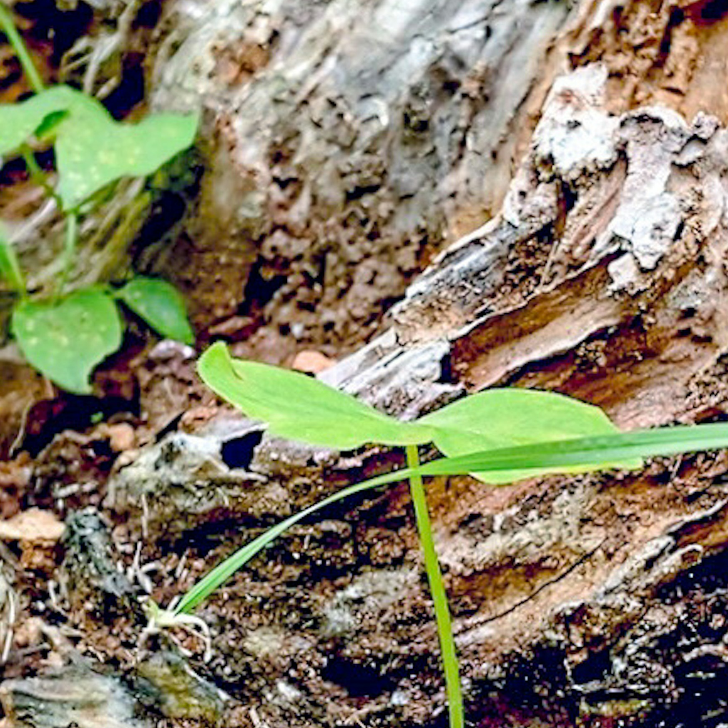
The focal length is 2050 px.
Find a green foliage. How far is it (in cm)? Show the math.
Location: (437, 426)
Endpoints: (202, 377), (639, 448)
Size in pixels = sqrt((639 - 202)^2 + (448 - 377)^2) = 443 px
Actual size ≈ 4.8 cm
Depth = focal length * actual size / size in pixels = 2050 * 4.8 / 443 = 22.2 cm
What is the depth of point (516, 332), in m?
0.28
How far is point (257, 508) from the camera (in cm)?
28.0
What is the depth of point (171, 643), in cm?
28.0
